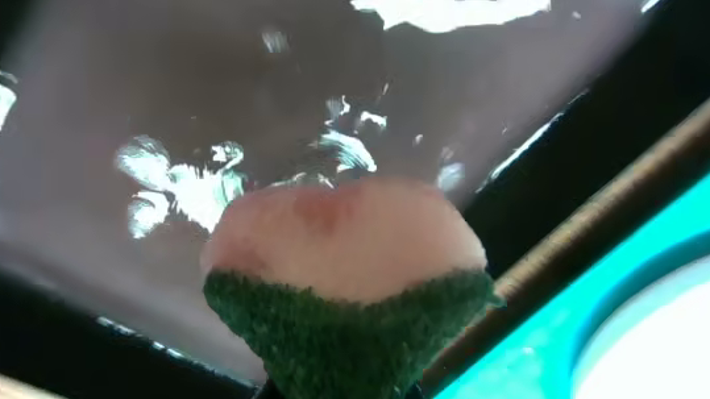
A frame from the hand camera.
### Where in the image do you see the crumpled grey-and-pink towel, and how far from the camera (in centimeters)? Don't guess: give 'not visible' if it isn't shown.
not visible

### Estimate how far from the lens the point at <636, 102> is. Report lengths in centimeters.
The image puts the point at <636, 102> at a depth of 14.2 cm.

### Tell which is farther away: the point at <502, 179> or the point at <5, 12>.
From the camera's viewpoint, the farther of the point at <502, 179> and the point at <5, 12> is the point at <502, 179>.

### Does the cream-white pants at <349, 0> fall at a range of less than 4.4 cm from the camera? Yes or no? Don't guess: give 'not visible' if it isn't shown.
not visible

